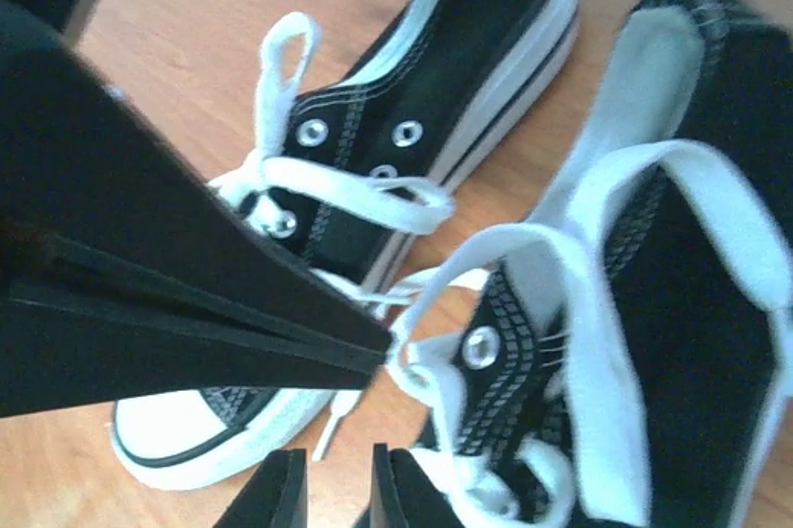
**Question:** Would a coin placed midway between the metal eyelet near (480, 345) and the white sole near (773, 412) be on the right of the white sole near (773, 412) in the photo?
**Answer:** no

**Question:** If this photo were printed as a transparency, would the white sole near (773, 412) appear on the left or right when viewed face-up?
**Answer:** right

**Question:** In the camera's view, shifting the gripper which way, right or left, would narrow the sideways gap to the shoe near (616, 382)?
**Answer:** right

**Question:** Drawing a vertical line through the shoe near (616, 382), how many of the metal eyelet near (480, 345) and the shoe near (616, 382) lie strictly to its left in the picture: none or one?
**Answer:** one

